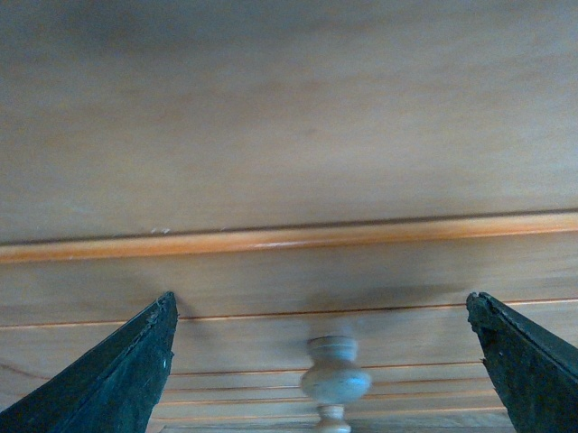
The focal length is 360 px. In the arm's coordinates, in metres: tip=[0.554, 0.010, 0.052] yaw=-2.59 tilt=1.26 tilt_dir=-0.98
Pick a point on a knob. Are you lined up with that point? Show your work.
Knob: pixel (334, 379)
Spot straight below the gripper: (317, 301)
Offset right in the picture ≈ 0.004 m
Offset up in the picture ≈ -0.007 m
Picture right, in the arm's axes = (cos(yaw), sin(yaw)) = (cos(-2.59), sin(-2.59)) = (-0.852, -0.524)
Picture up, in the arm's axes = (-sin(yaw), cos(yaw)) = (0.524, -0.852)
Move = offset right * picture right + offset up * picture up = 0.004 * (-0.852, -0.524) + (-0.007) * (0.524, -0.852) = (-0.007, 0.004) m
Goal = tip + move = (0.554, 0.010) + (-0.007, 0.004) = (0.547, 0.014) m
Distance to move = sqrt((-0.007)^2 + 0.004^2) = 0.008 m
Lined up (within 0.02 m)? 0.008 < 0.02, so yes
